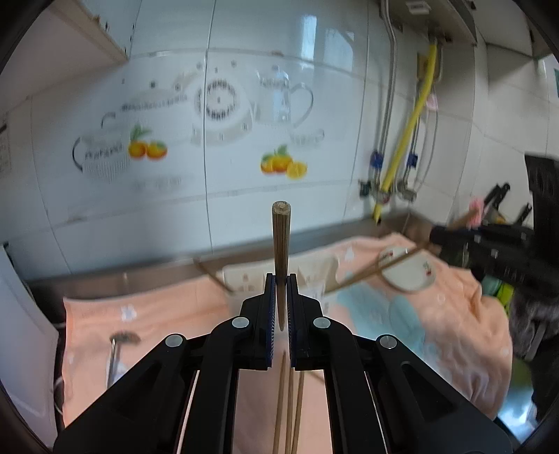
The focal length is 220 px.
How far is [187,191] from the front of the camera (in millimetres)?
333

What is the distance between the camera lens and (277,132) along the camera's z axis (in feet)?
1.160

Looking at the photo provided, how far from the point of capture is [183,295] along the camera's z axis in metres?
0.371

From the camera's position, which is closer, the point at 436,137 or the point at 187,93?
the point at 187,93

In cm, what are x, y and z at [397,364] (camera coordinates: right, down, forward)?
(3.9, 4.7, 5.3)

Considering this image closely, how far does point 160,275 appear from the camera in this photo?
0.351 meters

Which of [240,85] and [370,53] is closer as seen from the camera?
[240,85]

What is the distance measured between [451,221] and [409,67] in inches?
19.34

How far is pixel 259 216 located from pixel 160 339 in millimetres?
315

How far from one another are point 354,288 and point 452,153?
506 mm

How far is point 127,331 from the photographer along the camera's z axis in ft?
1.007

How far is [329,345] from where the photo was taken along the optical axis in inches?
2.64

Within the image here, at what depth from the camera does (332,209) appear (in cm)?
50.5

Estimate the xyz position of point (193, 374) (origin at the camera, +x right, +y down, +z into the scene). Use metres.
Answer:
(-0.034, 0.057, 0.063)

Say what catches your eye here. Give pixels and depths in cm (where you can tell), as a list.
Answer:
- wooden chopstick [281,244]
- tiled wall [245,105]: 30.5 cm

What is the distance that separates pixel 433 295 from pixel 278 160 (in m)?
0.517

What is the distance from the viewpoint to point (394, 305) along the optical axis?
0.440 m

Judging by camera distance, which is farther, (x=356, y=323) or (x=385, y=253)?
(x=385, y=253)
